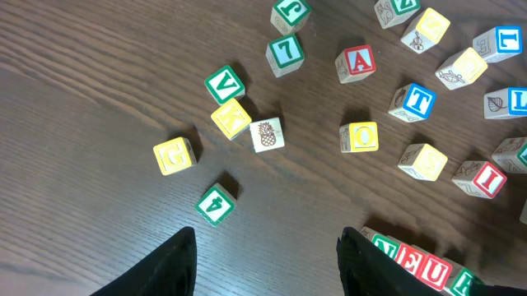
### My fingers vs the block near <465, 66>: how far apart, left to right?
It comes to 8.5 in to the right.

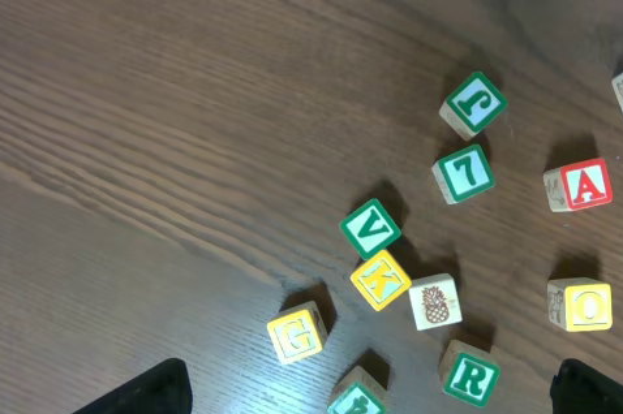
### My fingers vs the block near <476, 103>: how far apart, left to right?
It comes to 2.8 in to the right.

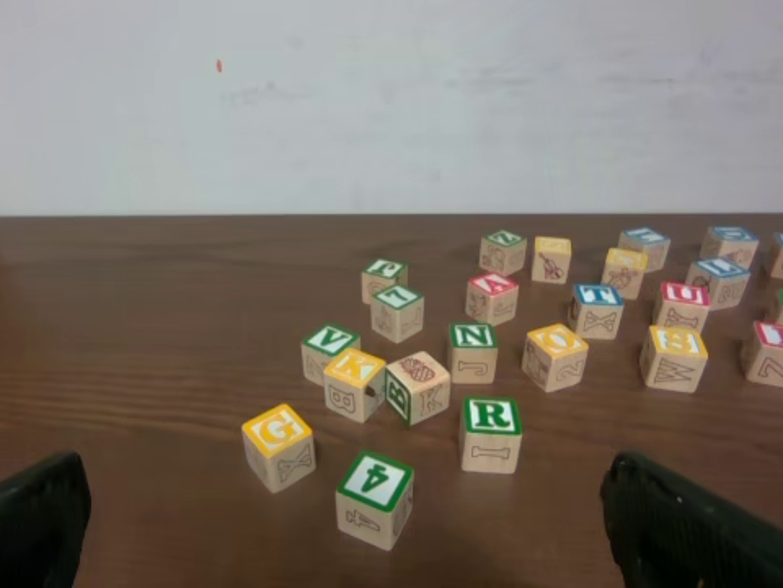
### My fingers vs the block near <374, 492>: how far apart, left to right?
It comes to 0.7 in to the right.

